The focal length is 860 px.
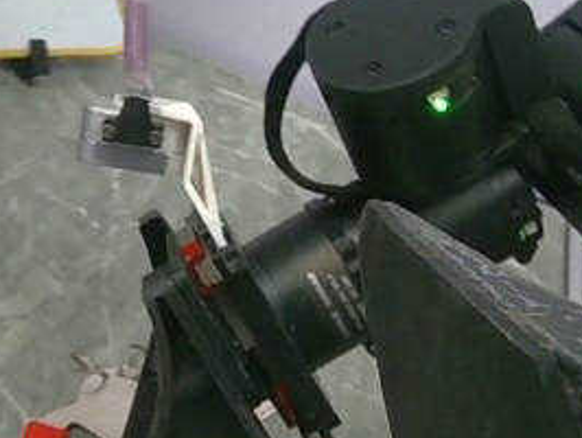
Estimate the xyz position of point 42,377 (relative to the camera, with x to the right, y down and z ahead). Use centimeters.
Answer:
(-12.8, 8.2, 43.9)

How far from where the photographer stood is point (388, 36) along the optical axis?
28.0 cm

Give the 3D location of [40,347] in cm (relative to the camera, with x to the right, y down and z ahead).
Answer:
(-13.4, 6.9, 45.4)

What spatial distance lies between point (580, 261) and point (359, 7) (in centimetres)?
46.3

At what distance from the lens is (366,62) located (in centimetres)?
27.6

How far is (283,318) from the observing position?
31.4cm

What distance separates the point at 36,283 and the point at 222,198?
0.171 metres

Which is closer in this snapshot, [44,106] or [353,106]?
[353,106]

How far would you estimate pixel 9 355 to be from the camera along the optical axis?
0.443 m

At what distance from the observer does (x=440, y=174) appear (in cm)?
29.5

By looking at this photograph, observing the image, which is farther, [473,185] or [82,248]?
[82,248]

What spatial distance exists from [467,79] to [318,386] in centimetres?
12.2

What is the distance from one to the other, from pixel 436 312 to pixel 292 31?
72.3 centimetres

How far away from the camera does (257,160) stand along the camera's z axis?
0.671 m

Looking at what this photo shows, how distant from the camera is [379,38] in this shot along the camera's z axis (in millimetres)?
281

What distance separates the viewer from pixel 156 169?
324 mm

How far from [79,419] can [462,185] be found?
231 mm

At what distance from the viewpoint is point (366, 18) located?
0.945ft

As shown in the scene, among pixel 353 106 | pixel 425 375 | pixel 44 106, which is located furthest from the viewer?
pixel 44 106

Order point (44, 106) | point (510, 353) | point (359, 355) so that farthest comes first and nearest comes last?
point (44, 106) → point (359, 355) → point (510, 353)

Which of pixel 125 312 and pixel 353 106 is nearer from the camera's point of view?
pixel 353 106

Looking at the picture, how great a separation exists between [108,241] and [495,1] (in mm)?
332

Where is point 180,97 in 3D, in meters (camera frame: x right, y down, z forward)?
(-0.093, -0.102, 0.712)
